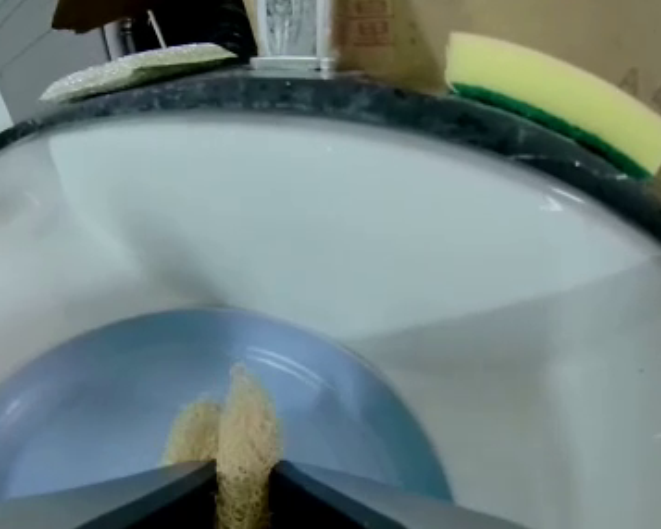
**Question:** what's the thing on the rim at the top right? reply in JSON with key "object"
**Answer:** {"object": "yellow sponge with a green scouring side"}

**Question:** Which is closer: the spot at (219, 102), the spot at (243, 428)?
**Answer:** the spot at (243, 428)

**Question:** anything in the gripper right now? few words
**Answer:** a tan, fibrous scrubber

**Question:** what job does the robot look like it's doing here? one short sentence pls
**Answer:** It looks like it's washing a dish in a basin.

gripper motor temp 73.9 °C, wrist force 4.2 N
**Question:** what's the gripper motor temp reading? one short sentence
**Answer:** The gripper motor temp is 73.9 °C.

